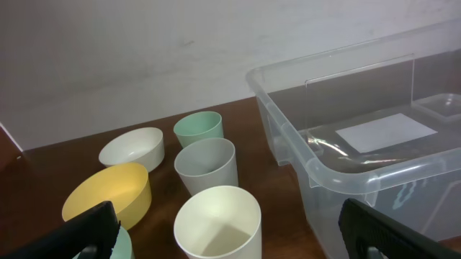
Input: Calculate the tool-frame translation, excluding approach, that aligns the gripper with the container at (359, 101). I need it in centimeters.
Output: 22.9 cm to the right, 6.6 cm down
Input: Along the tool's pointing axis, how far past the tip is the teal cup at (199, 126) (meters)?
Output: 0.291 m
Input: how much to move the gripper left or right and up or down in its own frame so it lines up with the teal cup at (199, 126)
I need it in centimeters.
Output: 5.5 cm to the left, 9.8 cm down
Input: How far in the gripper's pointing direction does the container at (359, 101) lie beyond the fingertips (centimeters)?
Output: 32.6 cm
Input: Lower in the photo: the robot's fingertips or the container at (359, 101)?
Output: the robot's fingertips
